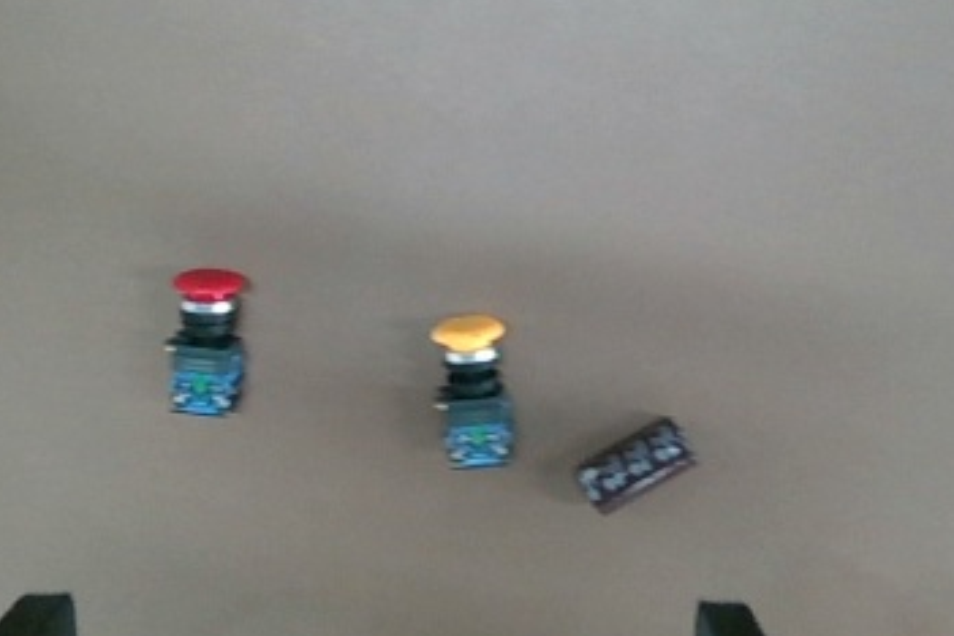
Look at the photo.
Q1. left or right of the gripper, the button seen at x=210, y=346?
(A) left (B) right
A1. A

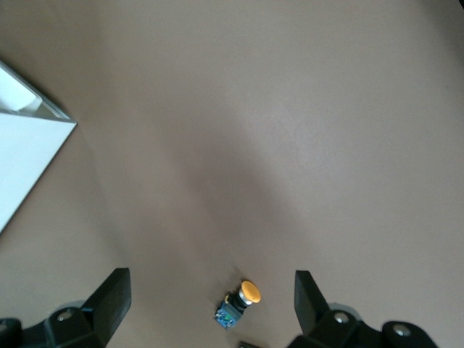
Q2. left or right of the gripper, the yellow button?
(A) right (B) left
A2. A

